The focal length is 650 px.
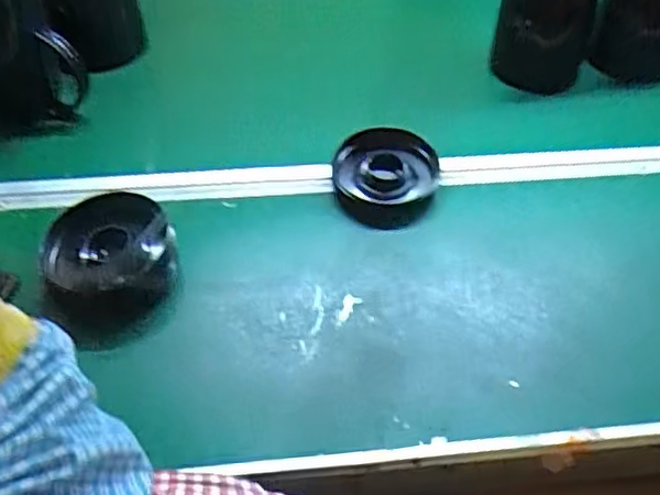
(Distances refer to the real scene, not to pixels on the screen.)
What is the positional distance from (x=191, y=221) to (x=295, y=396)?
0.816 ft

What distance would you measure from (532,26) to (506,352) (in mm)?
492

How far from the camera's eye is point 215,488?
445 mm

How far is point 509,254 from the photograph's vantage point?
667mm

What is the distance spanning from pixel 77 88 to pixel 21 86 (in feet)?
0.22

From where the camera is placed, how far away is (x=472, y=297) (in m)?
0.64

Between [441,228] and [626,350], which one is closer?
[626,350]

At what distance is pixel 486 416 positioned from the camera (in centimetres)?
55.4

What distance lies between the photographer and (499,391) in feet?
1.87

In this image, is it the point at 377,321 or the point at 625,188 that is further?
the point at 625,188

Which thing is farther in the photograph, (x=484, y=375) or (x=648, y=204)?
(x=648, y=204)

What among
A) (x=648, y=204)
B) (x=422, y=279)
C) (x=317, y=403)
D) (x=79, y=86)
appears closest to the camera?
(x=317, y=403)

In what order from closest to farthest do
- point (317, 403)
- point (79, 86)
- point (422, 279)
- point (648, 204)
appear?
point (317, 403) → point (422, 279) → point (648, 204) → point (79, 86)

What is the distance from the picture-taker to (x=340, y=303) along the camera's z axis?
25.06 inches

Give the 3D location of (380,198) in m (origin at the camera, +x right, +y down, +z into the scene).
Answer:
(0.058, -0.054, 0.727)

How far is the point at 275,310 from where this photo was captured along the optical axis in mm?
622

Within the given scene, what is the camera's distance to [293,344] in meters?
0.60

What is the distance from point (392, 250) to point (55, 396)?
422mm

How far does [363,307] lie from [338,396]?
100 millimetres

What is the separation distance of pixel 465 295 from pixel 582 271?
0.440 ft

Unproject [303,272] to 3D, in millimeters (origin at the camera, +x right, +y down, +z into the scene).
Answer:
(-26, 26, 665)

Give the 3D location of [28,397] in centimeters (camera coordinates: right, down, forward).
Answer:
(-13.6, 6.9, 30.0)

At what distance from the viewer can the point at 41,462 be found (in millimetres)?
276
